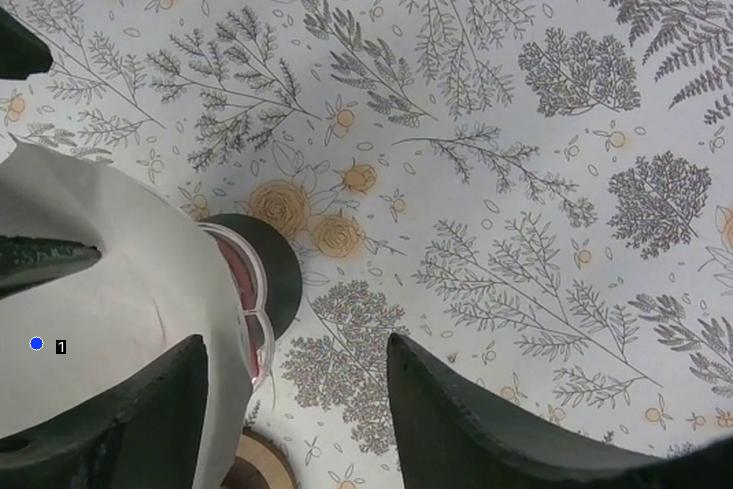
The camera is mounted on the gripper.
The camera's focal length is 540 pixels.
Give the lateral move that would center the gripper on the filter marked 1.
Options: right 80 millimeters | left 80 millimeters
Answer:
left 80 millimeters
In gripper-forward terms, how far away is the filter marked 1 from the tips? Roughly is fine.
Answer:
11 millimeters.
